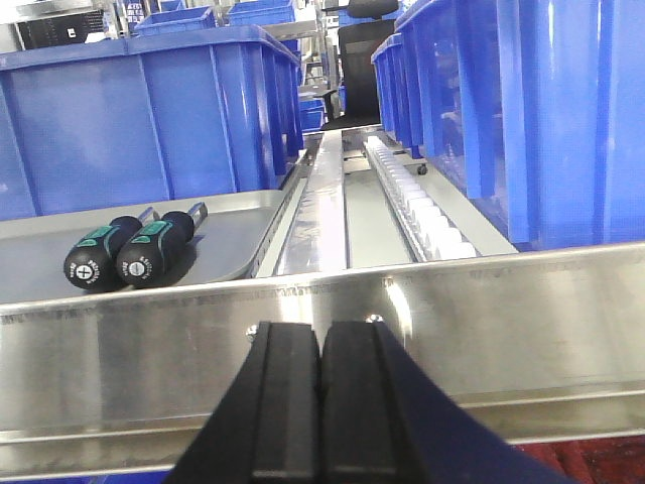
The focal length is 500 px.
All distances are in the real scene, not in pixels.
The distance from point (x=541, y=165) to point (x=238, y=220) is 25.2 centimetres.
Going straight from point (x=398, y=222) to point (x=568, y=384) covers 22.4 centimetres.
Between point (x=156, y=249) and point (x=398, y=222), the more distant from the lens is point (x=398, y=222).
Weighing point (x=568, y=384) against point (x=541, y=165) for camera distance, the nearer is point (x=568, y=384).
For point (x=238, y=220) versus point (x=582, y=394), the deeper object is point (x=238, y=220).
